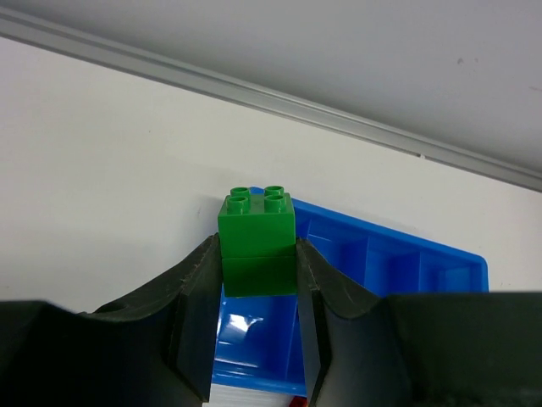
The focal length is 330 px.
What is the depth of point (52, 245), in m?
0.364
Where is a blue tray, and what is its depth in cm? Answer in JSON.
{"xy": [258, 356], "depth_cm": 39.3}
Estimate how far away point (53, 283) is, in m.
0.353
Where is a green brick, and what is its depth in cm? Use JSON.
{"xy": [251, 275], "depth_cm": 14.2}
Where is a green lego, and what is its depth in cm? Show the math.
Location: (257, 222)
Edges: (255, 194), (259, 294)
Size in the image = √((259 − 255)² + (294 − 194)²) = 100 px
Physical size ≈ 4.5 cm
Distance from the camera = focal length × physical size ÷ size in the image = 330 × 4.5 ÷ 100 = 14.8 cm
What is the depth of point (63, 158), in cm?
39.4
